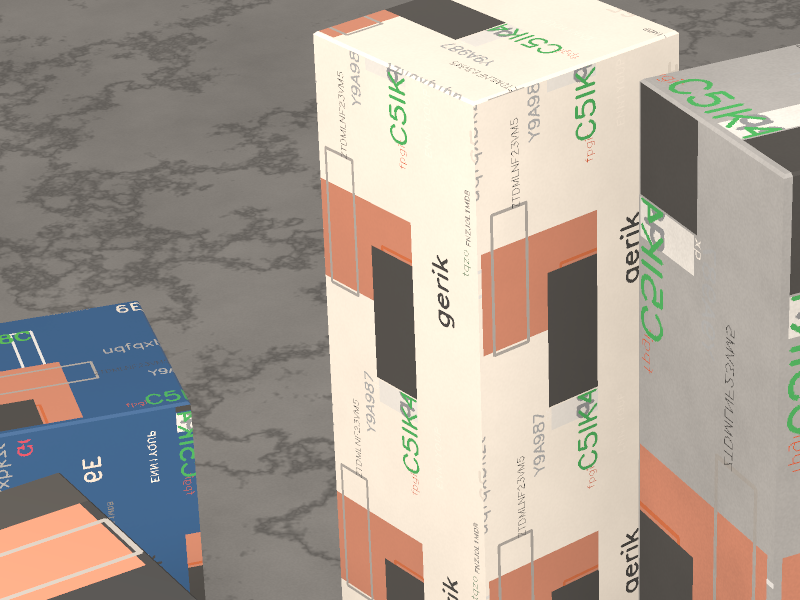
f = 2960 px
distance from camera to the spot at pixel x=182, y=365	108.3 cm.
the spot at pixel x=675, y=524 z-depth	80.9 cm.
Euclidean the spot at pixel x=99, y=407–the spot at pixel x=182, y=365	18.7 cm.
